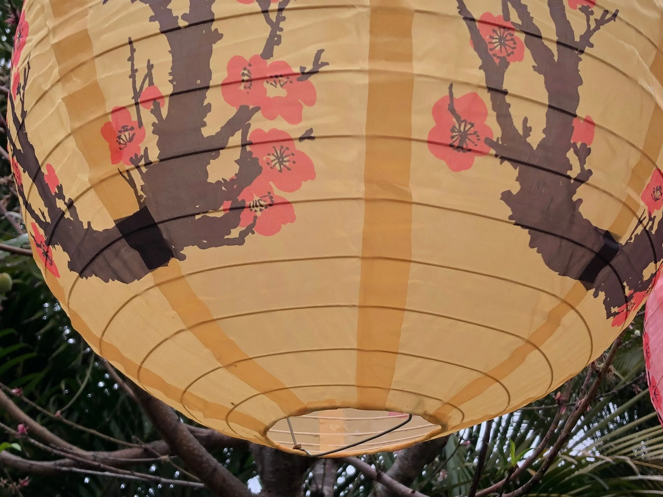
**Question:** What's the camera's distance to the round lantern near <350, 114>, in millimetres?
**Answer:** Estimated at 600 mm.

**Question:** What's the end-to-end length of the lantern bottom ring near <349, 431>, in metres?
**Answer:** It measures roughly 0.107 m.

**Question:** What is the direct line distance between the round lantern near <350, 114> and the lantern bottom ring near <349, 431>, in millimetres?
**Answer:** Approximately 273 mm.

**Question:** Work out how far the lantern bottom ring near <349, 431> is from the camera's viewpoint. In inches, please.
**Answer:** About 31.2 in.

